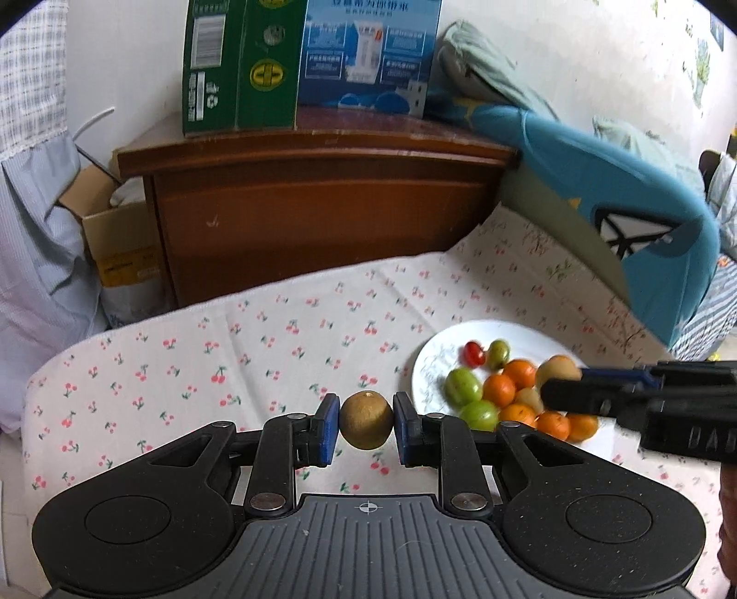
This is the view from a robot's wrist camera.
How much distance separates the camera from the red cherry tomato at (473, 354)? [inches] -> About 12.3 inches
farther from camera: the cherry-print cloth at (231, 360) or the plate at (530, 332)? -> The plate
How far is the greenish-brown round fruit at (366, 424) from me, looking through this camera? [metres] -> About 0.135 metres
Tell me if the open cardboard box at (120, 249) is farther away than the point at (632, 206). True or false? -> True
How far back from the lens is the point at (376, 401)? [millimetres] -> About 141 millimetres
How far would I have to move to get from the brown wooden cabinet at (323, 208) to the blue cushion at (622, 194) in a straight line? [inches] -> About 13.5 inches
